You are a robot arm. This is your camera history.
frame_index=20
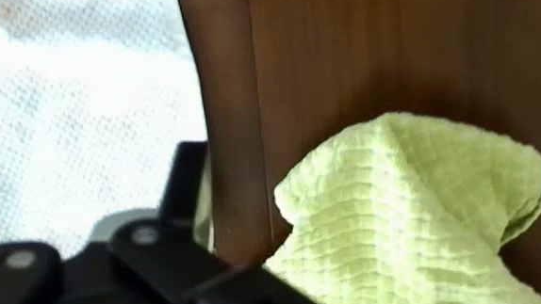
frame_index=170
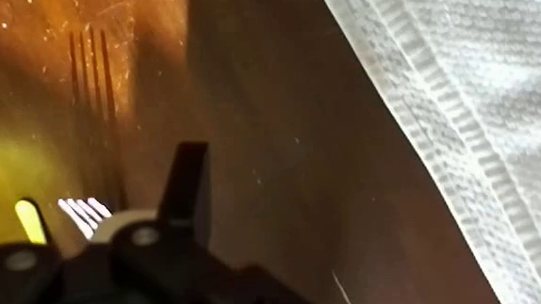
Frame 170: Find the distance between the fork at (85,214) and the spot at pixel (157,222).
about 289 millimetres
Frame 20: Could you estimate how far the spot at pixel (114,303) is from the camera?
about 115 millimetres
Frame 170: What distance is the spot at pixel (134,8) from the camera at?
about 330 millimetres
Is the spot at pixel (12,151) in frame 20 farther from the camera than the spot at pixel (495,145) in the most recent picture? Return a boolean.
true
